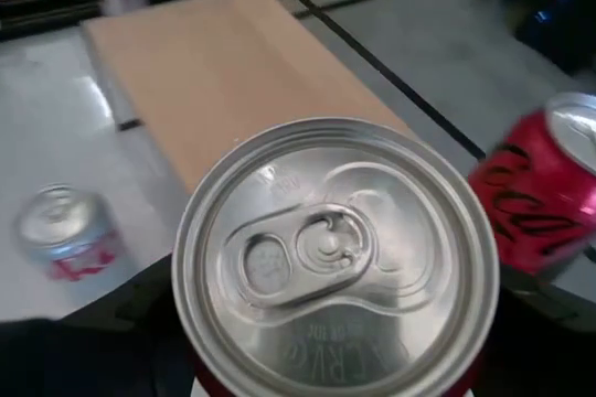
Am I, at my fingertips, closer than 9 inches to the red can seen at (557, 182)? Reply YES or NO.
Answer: YES
